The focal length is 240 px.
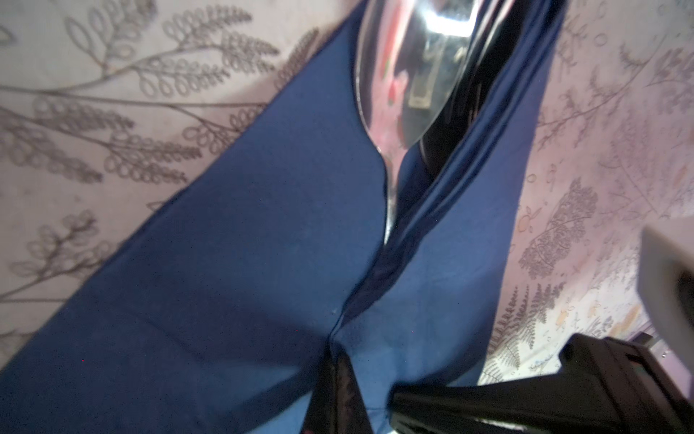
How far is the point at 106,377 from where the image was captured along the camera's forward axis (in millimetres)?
61

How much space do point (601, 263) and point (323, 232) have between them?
9.75 inches

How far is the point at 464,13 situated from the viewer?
6.7 cm

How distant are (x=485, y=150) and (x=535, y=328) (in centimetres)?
16.5

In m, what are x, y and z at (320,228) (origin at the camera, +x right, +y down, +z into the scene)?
(-0.005, 0.000, 0.075)

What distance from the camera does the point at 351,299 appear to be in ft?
0.29

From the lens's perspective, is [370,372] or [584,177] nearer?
[370,372]

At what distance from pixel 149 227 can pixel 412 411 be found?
4.64 inches

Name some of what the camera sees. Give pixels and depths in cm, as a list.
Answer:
- navy paper napkin [226,282]: 6.8 cm

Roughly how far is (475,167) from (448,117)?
0.059 ft

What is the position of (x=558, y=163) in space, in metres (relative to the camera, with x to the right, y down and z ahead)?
(0.115, -0.032, 0.126)

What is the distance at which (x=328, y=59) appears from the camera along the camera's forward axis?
0.06 m

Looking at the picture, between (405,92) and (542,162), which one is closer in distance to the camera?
(405,92)

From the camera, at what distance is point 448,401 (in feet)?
0.34

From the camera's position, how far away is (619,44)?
118mm

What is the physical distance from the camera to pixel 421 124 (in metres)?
0.08

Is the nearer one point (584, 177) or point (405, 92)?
point (405, 92)

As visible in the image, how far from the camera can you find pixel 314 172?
0.07 metres
